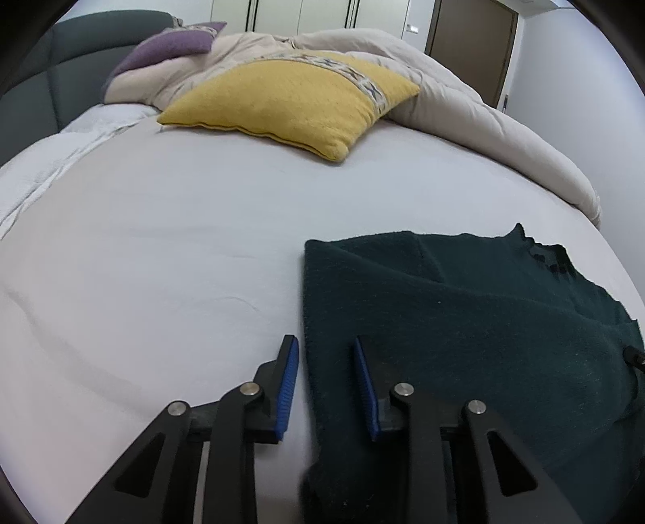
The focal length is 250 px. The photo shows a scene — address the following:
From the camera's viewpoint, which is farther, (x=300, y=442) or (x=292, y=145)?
(x=292, y=145)

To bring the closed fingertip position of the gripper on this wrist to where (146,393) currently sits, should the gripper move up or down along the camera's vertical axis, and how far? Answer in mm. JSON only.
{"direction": "down", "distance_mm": 22}

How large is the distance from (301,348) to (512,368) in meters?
0.122

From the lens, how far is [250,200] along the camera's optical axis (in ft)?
0.679

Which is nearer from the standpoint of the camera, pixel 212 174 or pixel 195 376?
pixel 195 376

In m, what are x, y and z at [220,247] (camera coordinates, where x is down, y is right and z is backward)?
(-0.022, -0.071, -0.163)

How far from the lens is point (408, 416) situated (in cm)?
6.5

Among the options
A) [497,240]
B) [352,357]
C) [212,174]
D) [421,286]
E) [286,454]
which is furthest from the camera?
[212,174]

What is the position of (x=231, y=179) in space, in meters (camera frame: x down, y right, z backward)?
(-0.103, -0.094, -0.231)

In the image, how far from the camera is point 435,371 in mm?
108

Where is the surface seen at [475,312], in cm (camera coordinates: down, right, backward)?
(2.1, 9.3, -12.9)

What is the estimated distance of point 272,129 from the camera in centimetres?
30.0

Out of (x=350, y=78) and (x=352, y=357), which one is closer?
(x=352, y=357)

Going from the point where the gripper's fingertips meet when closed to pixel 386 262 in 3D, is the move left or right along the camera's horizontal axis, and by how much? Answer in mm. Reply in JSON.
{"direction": "right", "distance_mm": 41}

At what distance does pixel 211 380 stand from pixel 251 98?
0.377 meters

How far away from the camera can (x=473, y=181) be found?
34.0 cm

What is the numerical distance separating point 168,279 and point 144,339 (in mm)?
45

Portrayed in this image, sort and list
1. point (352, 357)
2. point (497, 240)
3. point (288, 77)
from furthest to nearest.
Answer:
point (288, 77) → point (497, 240) → point (352, 357)

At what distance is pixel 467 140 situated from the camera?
49.0cm

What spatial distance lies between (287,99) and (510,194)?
0.417m

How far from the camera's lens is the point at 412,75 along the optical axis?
43.1 cm

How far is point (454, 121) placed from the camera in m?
0.463

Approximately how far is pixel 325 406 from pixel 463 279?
0.411 ft

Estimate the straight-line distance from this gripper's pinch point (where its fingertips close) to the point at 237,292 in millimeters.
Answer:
57

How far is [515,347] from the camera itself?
11.4cm

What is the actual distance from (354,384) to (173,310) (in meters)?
0.106

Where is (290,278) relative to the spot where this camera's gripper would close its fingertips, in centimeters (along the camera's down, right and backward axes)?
(-3.5, -2.0, -2.2)
